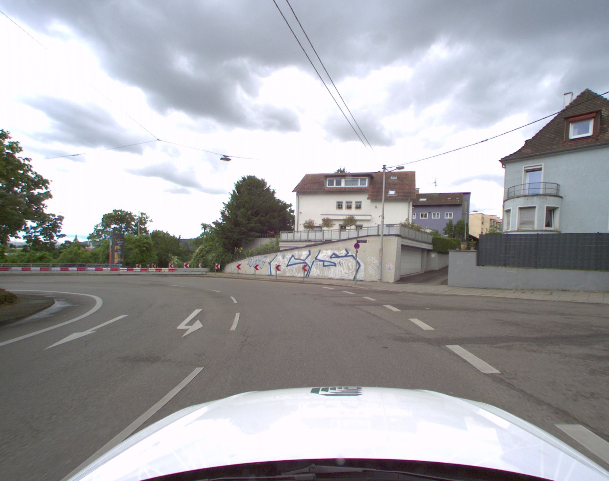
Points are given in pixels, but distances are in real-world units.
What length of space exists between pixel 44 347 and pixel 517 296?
16136mm

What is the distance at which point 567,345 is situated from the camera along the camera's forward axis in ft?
16.9

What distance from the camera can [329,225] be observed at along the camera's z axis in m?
29.0

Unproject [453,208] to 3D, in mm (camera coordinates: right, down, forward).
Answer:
(24788, -5190, 50398)

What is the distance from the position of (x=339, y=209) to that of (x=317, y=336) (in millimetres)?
28995

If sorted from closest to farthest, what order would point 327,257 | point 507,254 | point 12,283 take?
point 507,254 < point 327,257 < point 12,283

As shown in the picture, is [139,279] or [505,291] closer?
[505,291]

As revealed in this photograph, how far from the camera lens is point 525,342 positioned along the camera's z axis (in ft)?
17.6

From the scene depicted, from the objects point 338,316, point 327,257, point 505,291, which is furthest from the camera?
point 327,257

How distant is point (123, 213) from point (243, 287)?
42.0m

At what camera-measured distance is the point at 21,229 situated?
61.7 feet

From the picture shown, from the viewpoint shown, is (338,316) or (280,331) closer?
(280,331)

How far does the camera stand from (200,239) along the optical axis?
5754cm

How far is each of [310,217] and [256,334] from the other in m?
29.2

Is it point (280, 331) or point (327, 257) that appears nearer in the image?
point (280, 331)

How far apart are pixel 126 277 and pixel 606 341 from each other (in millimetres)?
38740

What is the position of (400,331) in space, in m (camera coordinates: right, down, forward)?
(2.19, 2.05, 6.85)

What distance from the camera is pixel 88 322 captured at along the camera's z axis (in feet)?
33.7

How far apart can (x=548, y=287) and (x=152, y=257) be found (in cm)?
4731

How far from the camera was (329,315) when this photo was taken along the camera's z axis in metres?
9.58

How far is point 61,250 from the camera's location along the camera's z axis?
5021cm

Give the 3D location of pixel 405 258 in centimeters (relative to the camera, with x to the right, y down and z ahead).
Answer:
(825, 146, 2484)

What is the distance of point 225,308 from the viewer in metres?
12.1
